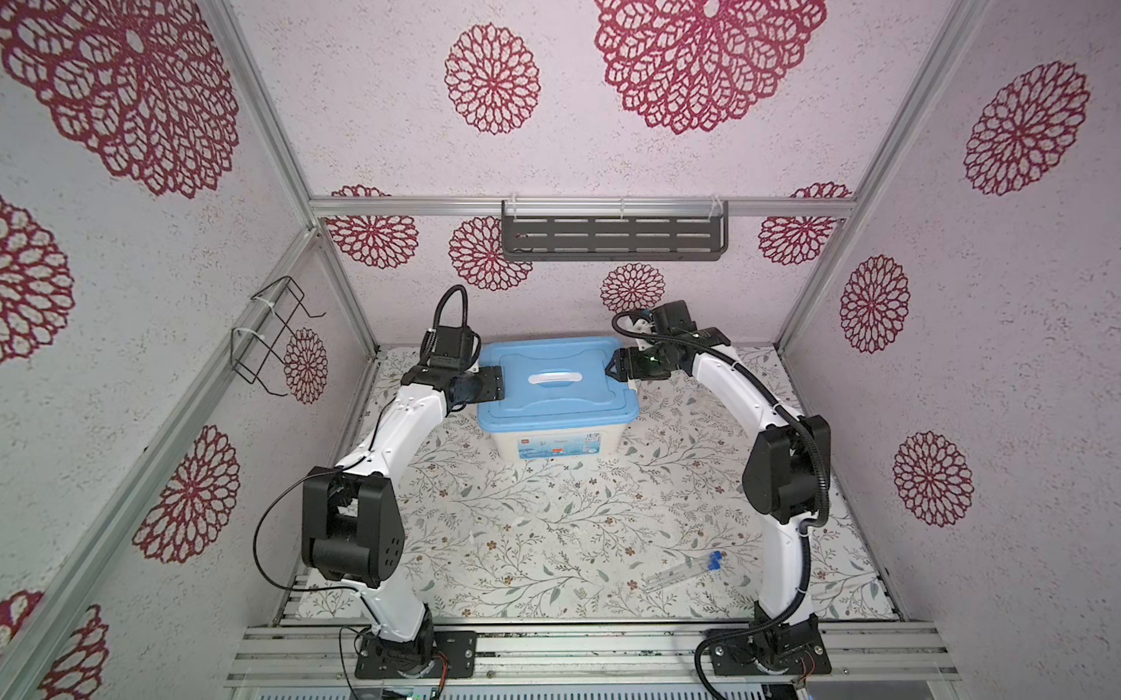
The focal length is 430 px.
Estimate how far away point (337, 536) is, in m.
0.480
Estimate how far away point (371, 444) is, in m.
0.518
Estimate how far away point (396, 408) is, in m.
0.581
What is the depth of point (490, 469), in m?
0.991
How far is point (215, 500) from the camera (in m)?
0.718
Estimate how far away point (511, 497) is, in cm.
95.0
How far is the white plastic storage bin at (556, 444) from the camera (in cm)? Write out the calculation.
Physical size ≈ 27.1 cm
Opposite edges: (495, 449), (618, 439)
Size in the image = sqrt((618 - 495)^2 + (449 - 439)^2) = 123 px
Distance from the camera = focal length * physical size / size in the image = 430 * 27.1 / 123 = 94.7 cm
